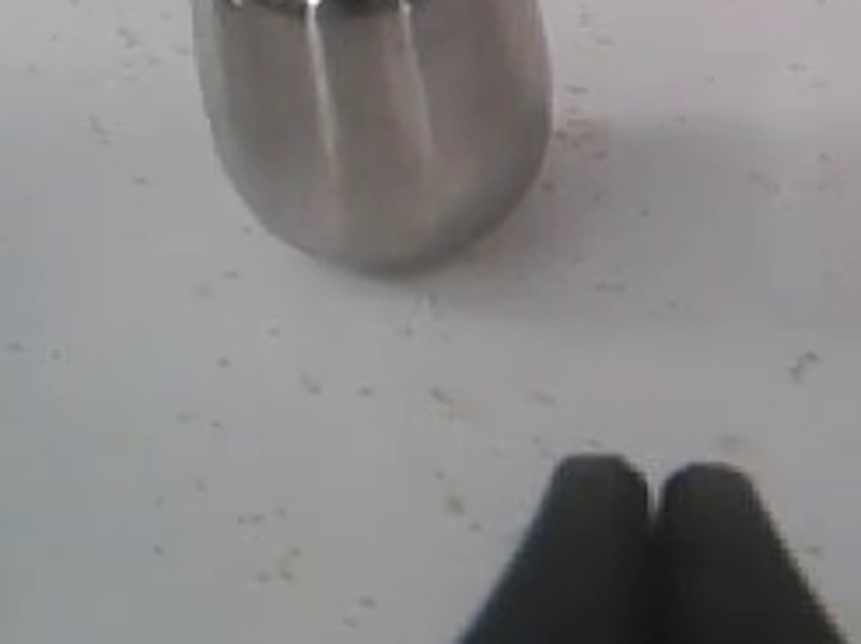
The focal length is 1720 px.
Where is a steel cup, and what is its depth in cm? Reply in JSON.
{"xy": [365, 54], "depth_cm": 35.2}
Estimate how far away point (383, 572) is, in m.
0.325
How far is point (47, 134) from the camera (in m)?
0.444
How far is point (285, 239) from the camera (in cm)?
38.5
